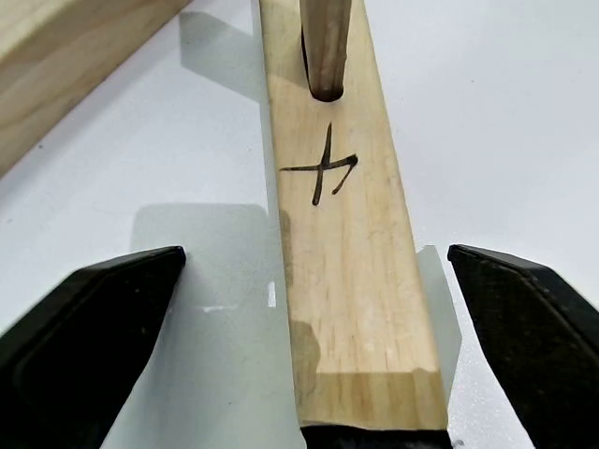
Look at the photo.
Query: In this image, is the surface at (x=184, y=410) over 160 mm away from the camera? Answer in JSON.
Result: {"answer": false}
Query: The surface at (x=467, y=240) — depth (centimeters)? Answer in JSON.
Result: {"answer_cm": 10.7}
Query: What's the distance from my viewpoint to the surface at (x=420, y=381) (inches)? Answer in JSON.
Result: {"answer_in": 2.7}
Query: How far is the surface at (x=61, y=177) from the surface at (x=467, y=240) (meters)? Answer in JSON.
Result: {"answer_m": 0.154}
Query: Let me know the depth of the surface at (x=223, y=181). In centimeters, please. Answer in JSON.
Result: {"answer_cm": 10.9}
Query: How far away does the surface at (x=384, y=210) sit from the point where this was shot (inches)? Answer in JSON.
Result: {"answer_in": 3.3}
